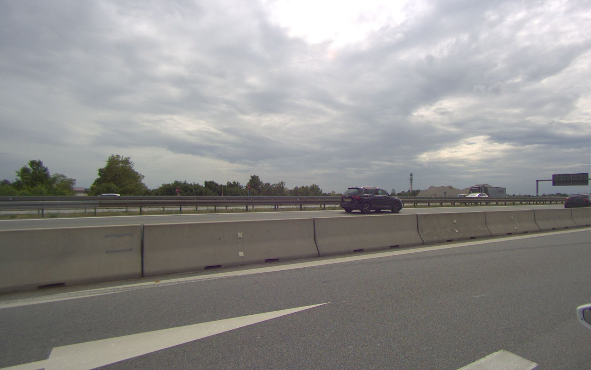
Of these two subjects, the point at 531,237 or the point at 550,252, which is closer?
the point at 550,252

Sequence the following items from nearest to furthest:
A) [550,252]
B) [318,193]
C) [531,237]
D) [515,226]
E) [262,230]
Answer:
1. [262,230]
2. [550,252]
3. [531,237]
4. [515,226]
5. [318,193]

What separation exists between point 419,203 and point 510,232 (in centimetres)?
1771

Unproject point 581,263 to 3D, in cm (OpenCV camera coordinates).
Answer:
(589, 151, 629)

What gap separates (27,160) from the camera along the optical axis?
75429 mm

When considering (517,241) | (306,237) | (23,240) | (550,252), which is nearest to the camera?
(23,240)

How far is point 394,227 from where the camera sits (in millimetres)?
8217

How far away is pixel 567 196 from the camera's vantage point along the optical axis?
2657cm

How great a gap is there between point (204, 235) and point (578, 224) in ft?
53.7

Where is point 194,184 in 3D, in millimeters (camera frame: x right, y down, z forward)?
(-19427, -478, 57088)

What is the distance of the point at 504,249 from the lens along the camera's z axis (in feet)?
25.0

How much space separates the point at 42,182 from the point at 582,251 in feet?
315

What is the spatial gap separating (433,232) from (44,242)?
29.3 ft

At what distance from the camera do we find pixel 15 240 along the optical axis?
14.3 feet

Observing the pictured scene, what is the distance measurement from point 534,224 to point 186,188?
52.3 m

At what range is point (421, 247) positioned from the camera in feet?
25.4

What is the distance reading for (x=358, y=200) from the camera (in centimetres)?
1846

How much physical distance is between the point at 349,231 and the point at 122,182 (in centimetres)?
6488

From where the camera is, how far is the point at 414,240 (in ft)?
27.5

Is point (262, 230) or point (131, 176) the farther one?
point (131, 176)

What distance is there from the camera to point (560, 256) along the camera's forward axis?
698 centimetres

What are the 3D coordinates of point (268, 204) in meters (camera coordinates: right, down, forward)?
(-2.19, 1.23, 22.62)

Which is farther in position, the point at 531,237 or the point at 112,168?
the point at 112,168
